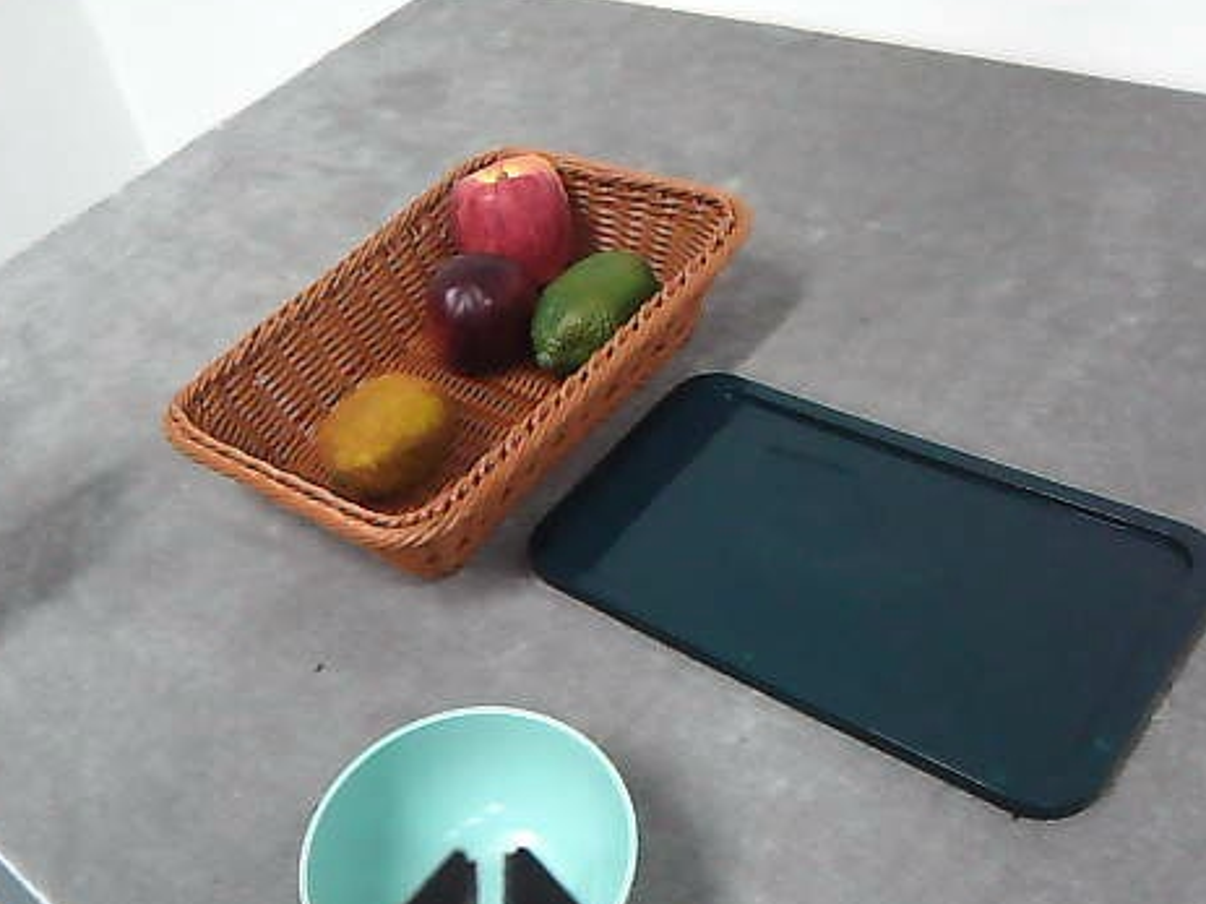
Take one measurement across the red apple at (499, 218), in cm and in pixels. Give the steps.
Real span ≈ 6.7 cm
Opposite edges: (451, 218), (571, 218)
Span in the image = 571 - 451 = 120 px
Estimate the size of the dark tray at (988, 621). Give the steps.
Real span ≈ 26.5 cm
Opposite edges: (627, 440), (1157, 696)
Span in the image = sqrt((1157 - 627)^2 + (696 - 440)^2) = 589 px
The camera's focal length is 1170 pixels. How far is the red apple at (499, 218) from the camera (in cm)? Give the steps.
Depth = focal length * real span / span in the image = 1170 * 6.7 / 120 = 65.3 cm
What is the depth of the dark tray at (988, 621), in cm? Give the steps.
Depth = focal length * real span / span in the image = 1170 * 26.5 / 589 = 52.6 cm
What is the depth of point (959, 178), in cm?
70.4
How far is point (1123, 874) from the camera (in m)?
0.416
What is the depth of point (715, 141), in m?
0.782
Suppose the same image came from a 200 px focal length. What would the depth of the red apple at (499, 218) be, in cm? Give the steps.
Depth = focal length * real span / span in the image = 200 * 6.7 / 120 = 11.2 cm
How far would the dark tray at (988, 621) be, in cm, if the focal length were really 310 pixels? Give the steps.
Depth = focal length * real span / span in the image = 310 * 26.5 / 589 = 13.9 cm
